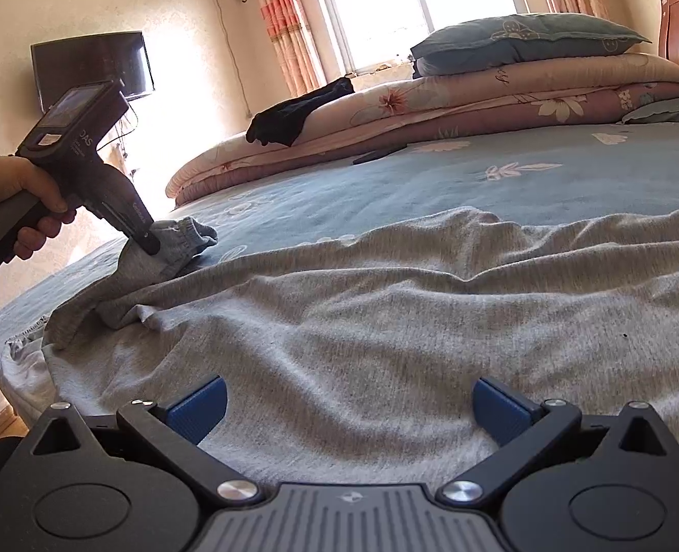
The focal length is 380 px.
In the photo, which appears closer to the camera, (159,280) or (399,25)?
(159,280)

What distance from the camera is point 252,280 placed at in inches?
12.89

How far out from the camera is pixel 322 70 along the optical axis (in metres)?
2.56

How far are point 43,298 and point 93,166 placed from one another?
702mm

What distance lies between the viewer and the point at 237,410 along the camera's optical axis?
7.18 inches

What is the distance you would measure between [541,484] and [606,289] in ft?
0.54

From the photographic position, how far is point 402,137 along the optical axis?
3.440ft

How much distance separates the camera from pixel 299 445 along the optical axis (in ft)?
0.50

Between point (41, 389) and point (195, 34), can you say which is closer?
point (41, 389)

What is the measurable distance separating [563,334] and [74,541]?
0.595ft

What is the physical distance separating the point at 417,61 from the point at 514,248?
37.81 inches

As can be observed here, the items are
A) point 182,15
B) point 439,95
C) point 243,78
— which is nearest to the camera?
point 439,95

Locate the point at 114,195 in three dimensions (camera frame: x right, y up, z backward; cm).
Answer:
(-19.4, 7.1, -28.4)

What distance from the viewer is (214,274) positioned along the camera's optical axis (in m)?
0.35

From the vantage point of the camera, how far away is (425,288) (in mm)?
225

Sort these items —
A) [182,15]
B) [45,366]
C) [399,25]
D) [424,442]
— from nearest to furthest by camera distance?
[424,442], [45,366], [182,15], [399,25]

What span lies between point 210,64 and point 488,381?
2.85 m

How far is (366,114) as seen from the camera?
3.492ft

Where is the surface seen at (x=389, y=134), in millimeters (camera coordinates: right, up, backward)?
(144, 417, -1060)

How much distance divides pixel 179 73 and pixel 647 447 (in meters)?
2.69

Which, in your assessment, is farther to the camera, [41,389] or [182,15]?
[182,15]

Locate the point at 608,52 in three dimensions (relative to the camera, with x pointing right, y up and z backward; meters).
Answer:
(0.735, 0.635, -0.722)

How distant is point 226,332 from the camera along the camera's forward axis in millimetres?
242
